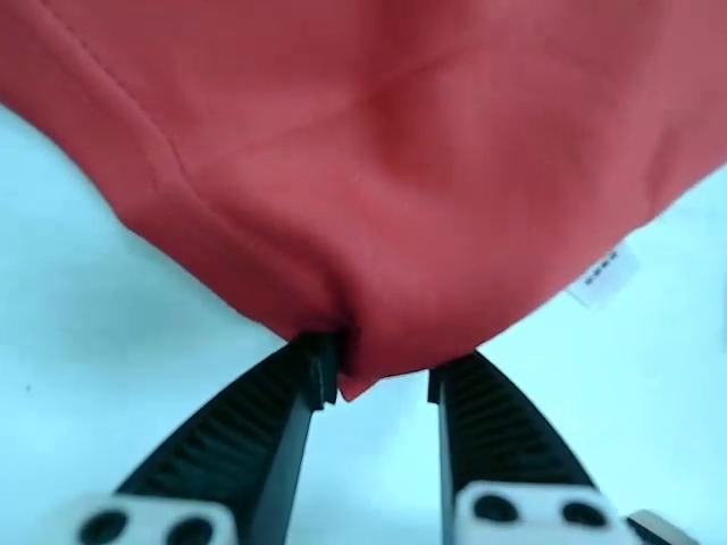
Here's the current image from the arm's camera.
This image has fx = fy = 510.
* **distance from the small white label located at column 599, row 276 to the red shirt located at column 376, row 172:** 2.5 inches
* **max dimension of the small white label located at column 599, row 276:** 0.7 inches
